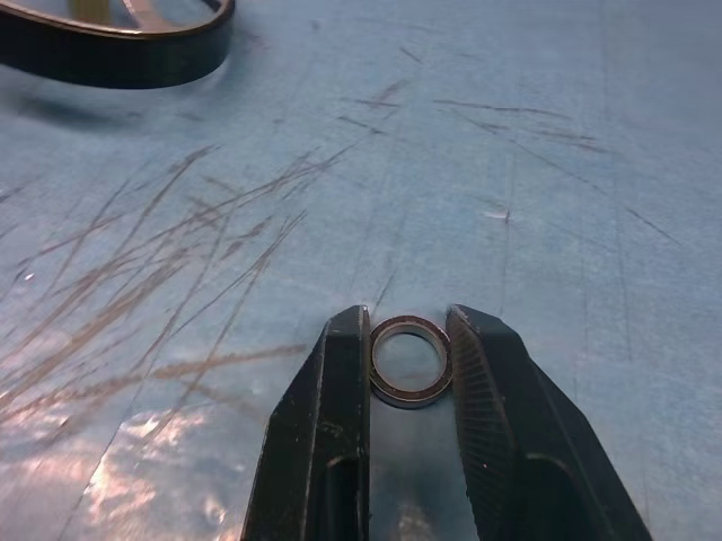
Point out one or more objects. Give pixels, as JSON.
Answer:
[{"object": "small ring", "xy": [411, 361]}]

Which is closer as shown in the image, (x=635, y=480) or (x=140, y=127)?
(x=635, y=480)

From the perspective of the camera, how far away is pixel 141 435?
8.9 centimetres

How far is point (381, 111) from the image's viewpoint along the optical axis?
0.484 ft

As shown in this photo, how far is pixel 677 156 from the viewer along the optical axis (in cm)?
15.4

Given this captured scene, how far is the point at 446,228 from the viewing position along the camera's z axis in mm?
125

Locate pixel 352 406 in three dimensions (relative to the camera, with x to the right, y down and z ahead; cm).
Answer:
(-0.1, 2.0, 6.7)

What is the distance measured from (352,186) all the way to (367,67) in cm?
5.8

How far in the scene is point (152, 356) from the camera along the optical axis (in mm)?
97

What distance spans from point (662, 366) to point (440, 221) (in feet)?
0.219

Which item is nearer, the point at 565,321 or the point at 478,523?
the point at 478,523

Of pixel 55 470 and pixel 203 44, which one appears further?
pixel 203 44

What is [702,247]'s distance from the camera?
0.436 ft

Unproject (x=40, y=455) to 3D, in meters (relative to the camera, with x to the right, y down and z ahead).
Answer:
(-0.061, 0.036, 0.085)

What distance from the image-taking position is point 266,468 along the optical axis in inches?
2.34

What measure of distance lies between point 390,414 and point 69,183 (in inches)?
4.03

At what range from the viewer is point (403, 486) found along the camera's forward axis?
0.293ft

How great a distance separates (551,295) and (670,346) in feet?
0.106
